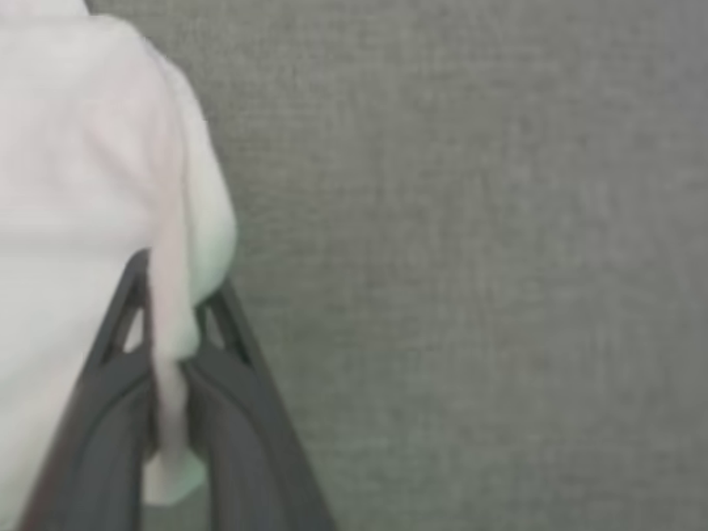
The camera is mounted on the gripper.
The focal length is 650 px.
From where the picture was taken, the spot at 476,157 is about 17.3cm away.
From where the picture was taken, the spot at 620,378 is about 18.3cm away.
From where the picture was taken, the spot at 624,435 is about 18.3cm away.
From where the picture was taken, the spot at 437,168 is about 17.0cm away.
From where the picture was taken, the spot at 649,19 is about 19.7cm away.
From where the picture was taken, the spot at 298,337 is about 15.4cm away.
